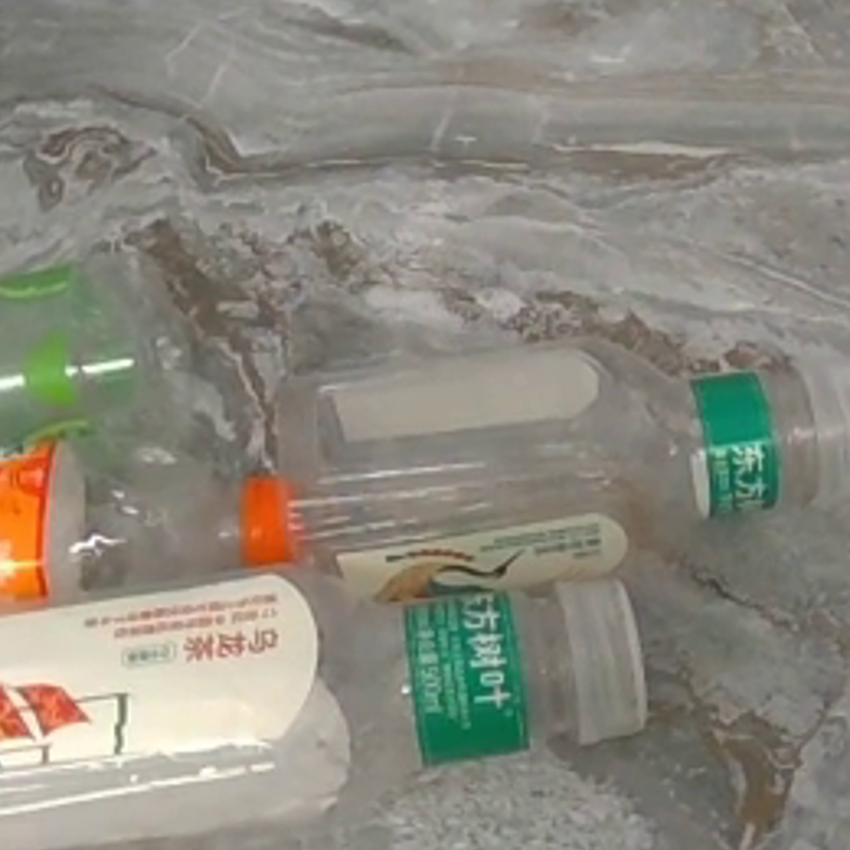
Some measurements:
**Question:** Dragging the bottle at (230,707) to the right in the image: away from the centre or toward the centre?
**Answer:** toward the centre

**Question:** If the bottle at (230,707) were nudged away from the picture's centre line, which way would it travel, right or left?
**Answer:** left

